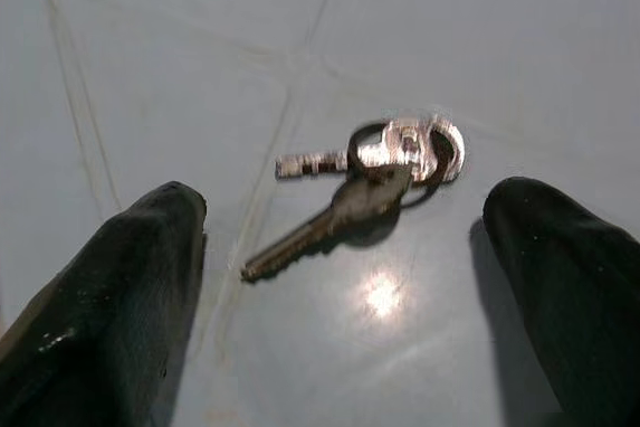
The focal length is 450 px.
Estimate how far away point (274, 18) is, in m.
0.158
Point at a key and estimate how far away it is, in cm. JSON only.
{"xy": [362, 199], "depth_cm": 11.4}
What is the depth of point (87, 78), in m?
0.145
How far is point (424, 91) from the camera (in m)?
0.138
